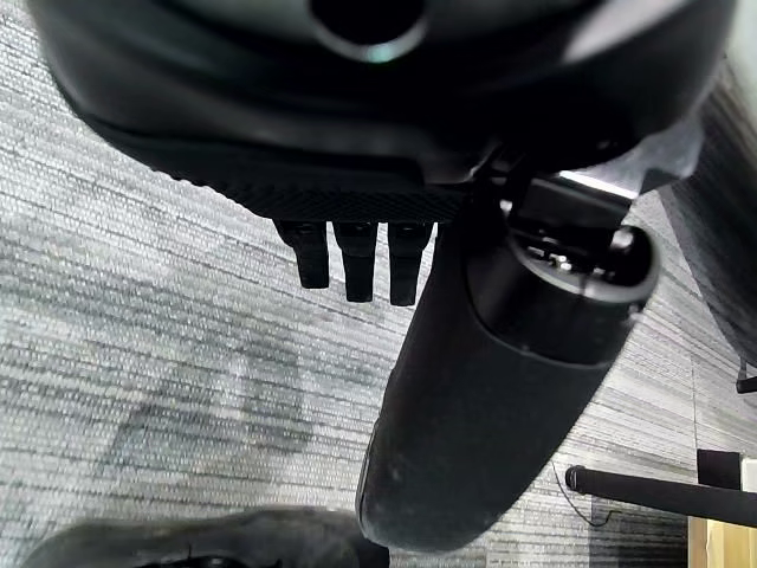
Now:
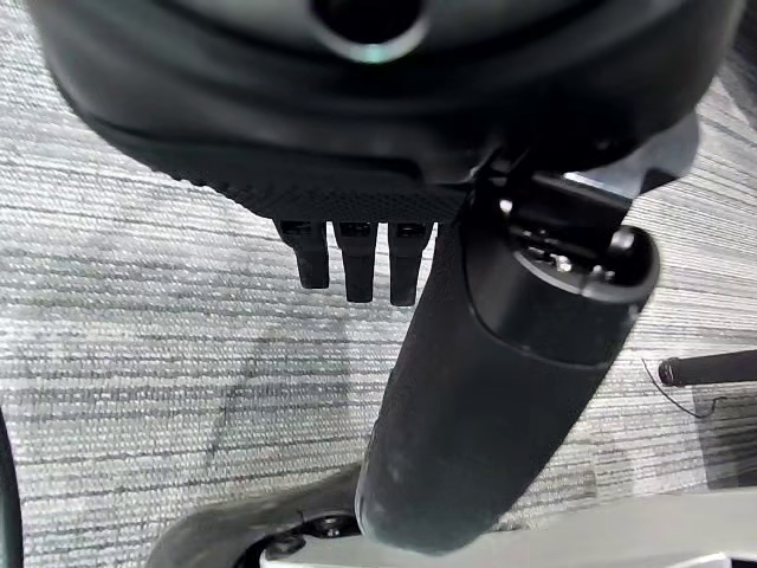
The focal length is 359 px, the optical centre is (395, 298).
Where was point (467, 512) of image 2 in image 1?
on the gripper
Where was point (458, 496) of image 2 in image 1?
on the gripper
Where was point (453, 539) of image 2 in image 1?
on the gripper
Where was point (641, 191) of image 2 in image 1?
on the gripper
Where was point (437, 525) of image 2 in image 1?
on the gripper
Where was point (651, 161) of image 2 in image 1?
on the gripper
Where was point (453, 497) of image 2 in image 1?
on the gripper
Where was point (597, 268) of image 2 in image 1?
on the gripper
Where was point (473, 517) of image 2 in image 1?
on the gripper
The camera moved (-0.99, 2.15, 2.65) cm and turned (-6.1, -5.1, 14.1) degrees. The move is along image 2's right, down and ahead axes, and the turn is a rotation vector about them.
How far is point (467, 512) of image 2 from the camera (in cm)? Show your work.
In image 1: it moves with the camera, so can't triangulate
Depth by eye ≈ 8.7 cm
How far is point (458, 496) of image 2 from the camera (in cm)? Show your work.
In image 1: it moves with the camera, so can't triangulate
Depth by eye ≈ 8.4 cm
